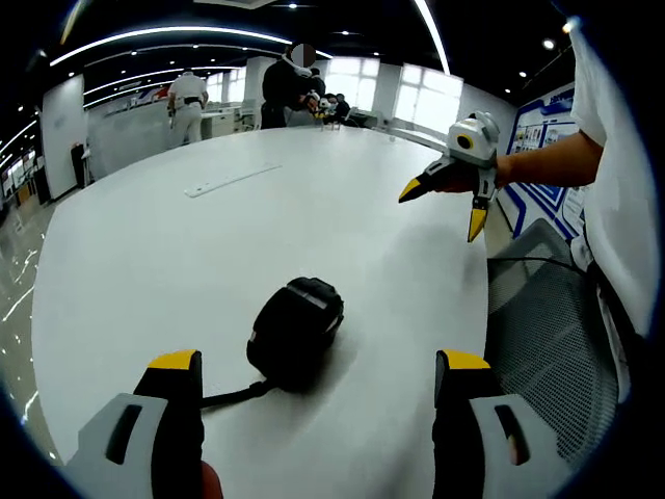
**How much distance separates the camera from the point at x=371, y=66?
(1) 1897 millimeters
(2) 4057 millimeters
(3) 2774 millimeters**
(2) 4057 millimeters

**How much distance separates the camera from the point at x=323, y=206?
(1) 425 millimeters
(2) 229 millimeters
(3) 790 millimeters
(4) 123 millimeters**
(1) 425 millimeters

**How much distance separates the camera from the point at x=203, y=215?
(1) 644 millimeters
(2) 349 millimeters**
(2) 349 millimeters

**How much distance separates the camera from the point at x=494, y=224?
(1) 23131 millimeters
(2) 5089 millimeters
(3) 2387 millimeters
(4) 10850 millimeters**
(3) 2387 millimeters

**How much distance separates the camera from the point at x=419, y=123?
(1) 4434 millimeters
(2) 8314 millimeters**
(1) 4434 millimeters

